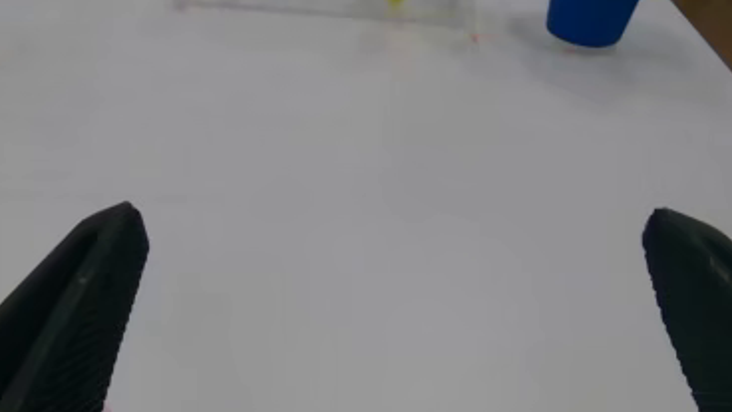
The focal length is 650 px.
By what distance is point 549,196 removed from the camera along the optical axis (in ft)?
1.204

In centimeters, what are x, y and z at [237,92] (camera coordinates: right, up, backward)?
(-8.4, 7.4, -42.8)

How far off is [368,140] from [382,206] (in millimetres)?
62

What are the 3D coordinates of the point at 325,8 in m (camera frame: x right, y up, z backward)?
(-0.033, 0.158, -0.533)

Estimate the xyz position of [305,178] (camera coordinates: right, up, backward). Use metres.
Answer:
(-0.034, 0.015, -0.362)

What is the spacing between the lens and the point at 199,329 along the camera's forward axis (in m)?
0.273

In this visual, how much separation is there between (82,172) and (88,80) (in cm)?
10.1

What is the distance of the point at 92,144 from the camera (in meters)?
0.372

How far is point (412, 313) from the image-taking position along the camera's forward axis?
290 mm

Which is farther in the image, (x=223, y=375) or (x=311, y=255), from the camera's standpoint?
(x=311, y=255)

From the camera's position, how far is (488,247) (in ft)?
1.080

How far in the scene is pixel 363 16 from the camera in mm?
531

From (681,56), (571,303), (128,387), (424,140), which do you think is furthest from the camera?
(681,56)

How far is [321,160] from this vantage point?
377 mm

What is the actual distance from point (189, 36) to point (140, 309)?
0.268 metres

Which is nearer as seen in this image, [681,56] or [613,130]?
[613,130]

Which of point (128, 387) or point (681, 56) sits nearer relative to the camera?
point (128, 387)

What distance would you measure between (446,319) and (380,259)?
0.153 feet

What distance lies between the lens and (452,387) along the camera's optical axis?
26.0 cm

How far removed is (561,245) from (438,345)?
99 mm

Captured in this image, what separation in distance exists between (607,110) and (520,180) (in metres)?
0.114

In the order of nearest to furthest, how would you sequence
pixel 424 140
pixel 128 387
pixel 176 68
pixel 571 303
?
1. pixel 128 387
2. pixel 571 303
3. pixel 424 140
4. pixel 176 68

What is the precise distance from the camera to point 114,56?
45.3cm
